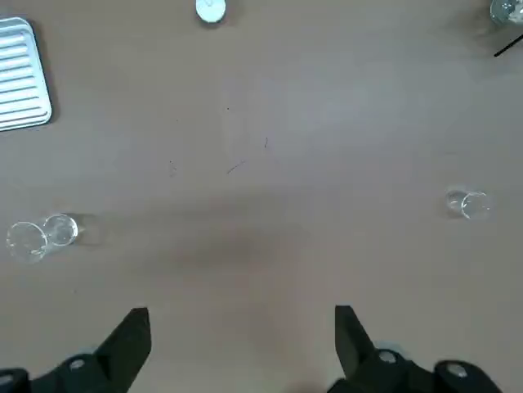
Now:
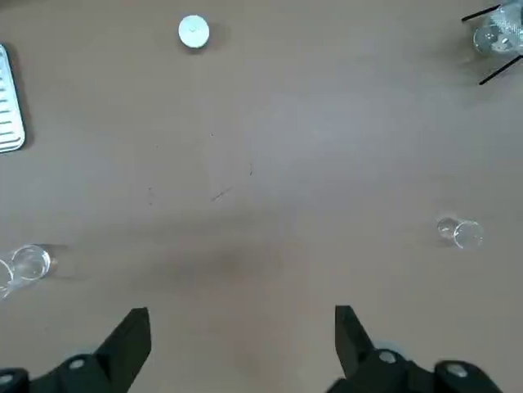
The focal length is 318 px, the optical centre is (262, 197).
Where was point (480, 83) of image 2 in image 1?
[495, 55]
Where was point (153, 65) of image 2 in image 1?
[171, 41]
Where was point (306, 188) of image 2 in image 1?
[318, 161]
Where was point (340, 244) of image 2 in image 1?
[351, 215]
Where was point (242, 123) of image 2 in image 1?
[257, 97]
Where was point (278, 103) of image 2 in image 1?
[292, 77]
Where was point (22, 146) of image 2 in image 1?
[49, 121]
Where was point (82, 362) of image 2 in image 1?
on the gripper
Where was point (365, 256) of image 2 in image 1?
[375, 227]
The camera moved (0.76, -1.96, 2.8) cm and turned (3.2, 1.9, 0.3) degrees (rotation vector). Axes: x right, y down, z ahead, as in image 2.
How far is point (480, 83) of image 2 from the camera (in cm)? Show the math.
In image 1: (495, 55)
Lens distortion: small
With the camera's turn undone = (495, 55) rotated by (-3.2, -1.9, -0.3) degrees = (474, 78)
Parallax in x = 474 - 480 = -6 px, too small to triangulate
Depth: about 56.6 cm
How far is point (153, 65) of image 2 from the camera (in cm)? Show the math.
In image 1: (171, 41)
Lens distortion: small
With the camera's turn undone = (171, 41) rotated by (-3.2, -1.9, -0.3) degrees = (161, 62)
Parallax in x = 161 - 153 = 8 px, too small to triangulate
Depth: about 57.8 cm
